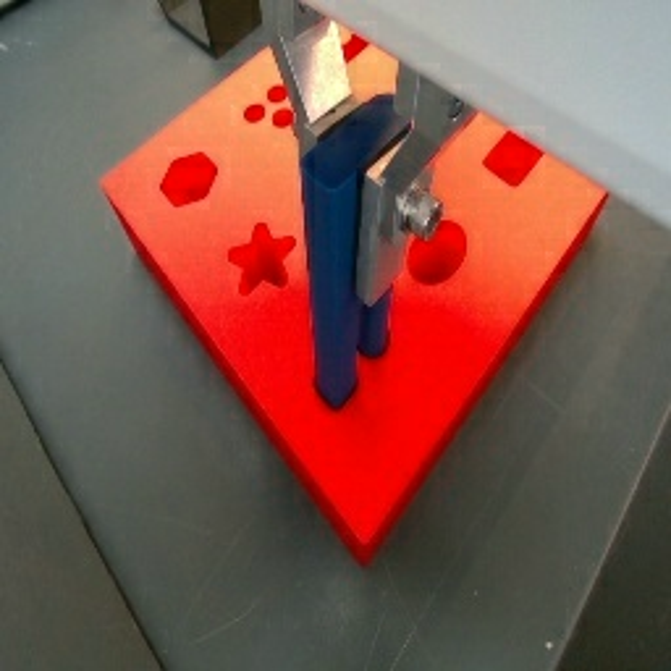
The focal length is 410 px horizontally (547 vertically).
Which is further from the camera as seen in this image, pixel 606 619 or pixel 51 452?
pixel 51 452

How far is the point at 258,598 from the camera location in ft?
0.666

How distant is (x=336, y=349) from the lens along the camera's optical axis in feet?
0.529

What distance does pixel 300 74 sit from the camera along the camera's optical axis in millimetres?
116

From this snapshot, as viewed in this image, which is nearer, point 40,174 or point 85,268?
point 85,268

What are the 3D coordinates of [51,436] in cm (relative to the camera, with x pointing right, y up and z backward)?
(-16.6, -4.4, -24.4)

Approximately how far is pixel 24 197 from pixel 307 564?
31.3 centimetres

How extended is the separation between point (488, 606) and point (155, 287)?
24.7cm

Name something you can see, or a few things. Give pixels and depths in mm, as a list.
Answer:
- circle [433,250]: 229 mm
- red block [420,394]: 187 mm
- square [515,161]: 249 mm
- hexagon [190,179]: 263 mm
- star [258,255]: 228 mm

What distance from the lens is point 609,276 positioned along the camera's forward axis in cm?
26.3

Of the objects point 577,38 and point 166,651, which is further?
point 166,651

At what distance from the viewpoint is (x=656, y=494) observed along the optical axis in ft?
0.651

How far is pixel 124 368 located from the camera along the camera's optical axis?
259 mm

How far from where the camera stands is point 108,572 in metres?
0.204

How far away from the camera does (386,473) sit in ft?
0.574

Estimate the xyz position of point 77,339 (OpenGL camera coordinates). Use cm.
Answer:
(-16.6, -0.1, -27.0)

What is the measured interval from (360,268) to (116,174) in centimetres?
19.8

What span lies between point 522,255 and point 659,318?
0.110 meters
